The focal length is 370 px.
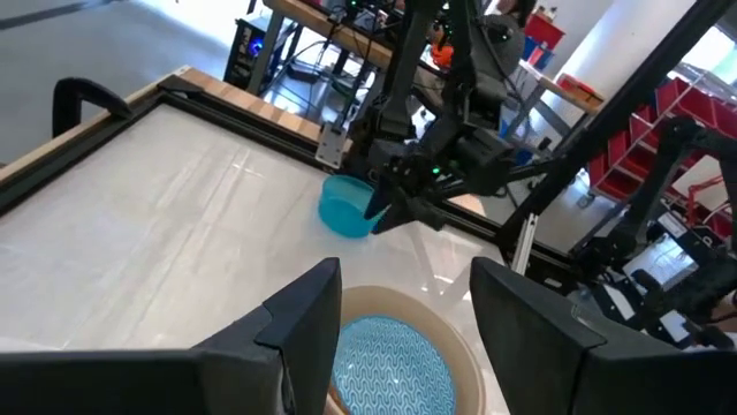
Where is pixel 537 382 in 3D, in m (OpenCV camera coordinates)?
(0.032, 0.033, 0.071)

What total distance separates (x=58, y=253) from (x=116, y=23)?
3190 mm

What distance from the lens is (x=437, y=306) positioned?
56.9 centimetres

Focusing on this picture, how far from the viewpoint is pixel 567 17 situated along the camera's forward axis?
160.85 inches

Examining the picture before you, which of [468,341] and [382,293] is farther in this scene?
[468,341]

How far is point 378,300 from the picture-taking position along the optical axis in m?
0.392

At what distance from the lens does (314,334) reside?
0.250 feet

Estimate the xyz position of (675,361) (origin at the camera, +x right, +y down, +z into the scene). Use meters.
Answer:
(0.035, 0.017, 0.042)

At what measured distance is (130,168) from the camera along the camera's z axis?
1.587 ft

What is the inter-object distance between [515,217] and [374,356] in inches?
20.86

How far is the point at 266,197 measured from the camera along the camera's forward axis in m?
0.575

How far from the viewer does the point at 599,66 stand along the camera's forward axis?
13.068 ft

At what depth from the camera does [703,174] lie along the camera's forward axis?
2.421 m

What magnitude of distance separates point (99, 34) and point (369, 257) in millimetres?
2955

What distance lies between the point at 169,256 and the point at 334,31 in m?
1.754

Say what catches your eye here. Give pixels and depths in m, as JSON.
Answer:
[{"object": "patterned light blue bowl", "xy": [386, 360], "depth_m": 0.344}]

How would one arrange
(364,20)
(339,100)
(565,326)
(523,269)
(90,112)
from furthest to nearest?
(339,100)
(364,20)
(523,269)
(90,112)
(565,326)

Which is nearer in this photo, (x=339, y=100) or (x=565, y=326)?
(x=565, y=326)
